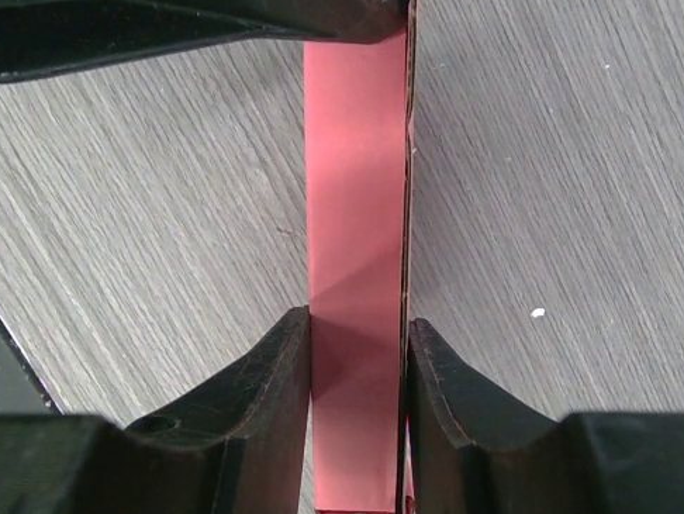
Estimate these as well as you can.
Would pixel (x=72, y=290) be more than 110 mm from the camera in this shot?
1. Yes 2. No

1.

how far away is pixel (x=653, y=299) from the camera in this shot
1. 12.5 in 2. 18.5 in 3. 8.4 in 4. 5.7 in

3.

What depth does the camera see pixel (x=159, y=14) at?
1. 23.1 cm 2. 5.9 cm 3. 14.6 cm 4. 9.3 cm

4.

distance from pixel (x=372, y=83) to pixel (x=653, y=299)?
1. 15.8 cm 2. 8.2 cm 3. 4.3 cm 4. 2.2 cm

1.

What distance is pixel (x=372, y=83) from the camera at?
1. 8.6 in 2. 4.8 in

2.

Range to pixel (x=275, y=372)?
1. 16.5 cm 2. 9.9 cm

2.

